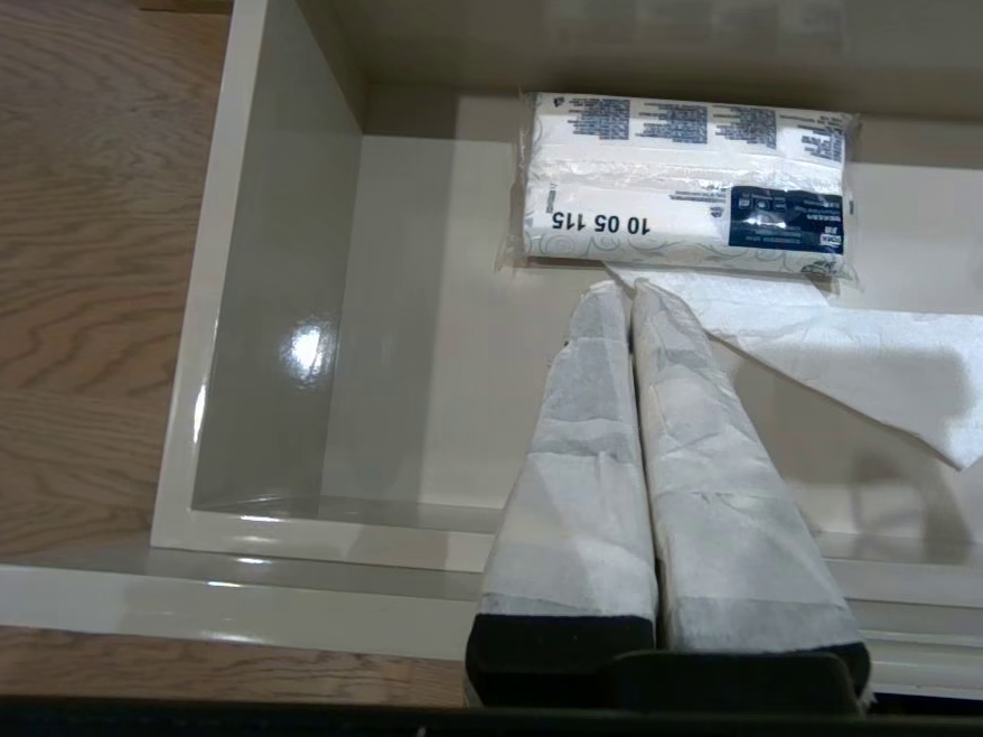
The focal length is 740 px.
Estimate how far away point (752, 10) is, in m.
0.371
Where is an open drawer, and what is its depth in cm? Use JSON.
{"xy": [280, 301], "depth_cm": 37.3}
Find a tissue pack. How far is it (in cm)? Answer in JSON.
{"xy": [687, 184], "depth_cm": 43.6}
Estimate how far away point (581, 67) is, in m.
0.445
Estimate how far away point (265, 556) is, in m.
0.292
